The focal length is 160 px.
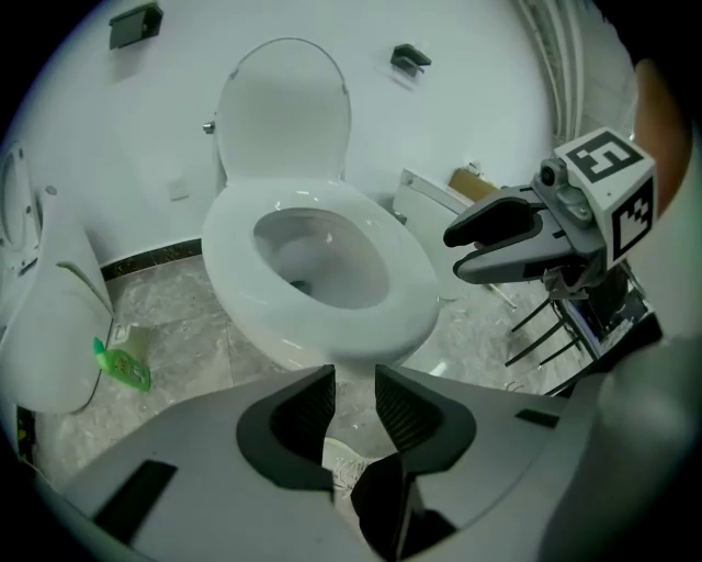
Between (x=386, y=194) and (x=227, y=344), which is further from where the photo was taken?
(x=386, y=194)

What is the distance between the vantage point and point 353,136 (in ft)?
2.157

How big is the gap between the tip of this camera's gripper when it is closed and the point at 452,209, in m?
0.771

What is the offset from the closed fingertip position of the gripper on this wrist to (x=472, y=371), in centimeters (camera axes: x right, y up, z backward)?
(51.9, -34.1, -48.2)

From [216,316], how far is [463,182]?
5.752 feet

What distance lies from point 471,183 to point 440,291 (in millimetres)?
941

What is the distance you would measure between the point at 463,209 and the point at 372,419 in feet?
2.789

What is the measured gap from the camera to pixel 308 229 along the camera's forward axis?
43.8 cm

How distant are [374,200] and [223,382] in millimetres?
1155

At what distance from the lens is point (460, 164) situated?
104.6cm

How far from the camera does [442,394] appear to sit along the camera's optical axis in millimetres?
57

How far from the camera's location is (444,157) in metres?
0.952

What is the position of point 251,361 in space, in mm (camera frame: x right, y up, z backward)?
(-315, -246, -440)

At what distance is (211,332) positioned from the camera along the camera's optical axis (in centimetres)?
45.7

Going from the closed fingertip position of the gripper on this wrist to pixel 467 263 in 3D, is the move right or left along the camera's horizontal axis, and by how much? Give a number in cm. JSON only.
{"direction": "right", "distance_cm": 9.4}

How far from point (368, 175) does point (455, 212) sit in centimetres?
52.4

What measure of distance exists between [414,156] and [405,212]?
436mm

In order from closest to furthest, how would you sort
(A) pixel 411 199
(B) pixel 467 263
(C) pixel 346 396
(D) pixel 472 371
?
(B) pixel 467 263 → (C) pixel 346 396 → (D) pixel 472 371 → (A) pixel 411 199

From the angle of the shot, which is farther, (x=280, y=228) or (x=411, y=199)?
(x=411, y=199)

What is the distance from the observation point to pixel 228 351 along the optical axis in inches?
17.20

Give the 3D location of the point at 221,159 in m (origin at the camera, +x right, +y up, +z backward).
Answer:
(-0.306, 0.286, -0.271)

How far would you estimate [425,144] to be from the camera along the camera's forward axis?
0.824 metres

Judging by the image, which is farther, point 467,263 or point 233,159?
point 233,159

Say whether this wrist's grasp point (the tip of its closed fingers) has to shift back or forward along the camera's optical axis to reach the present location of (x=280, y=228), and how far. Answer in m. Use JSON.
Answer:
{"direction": "forward", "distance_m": 0.287}

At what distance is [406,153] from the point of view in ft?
2.720

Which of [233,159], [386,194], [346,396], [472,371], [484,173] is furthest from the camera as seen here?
[484,173]

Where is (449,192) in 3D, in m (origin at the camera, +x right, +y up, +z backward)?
(0.435, 0.409, -0.639)
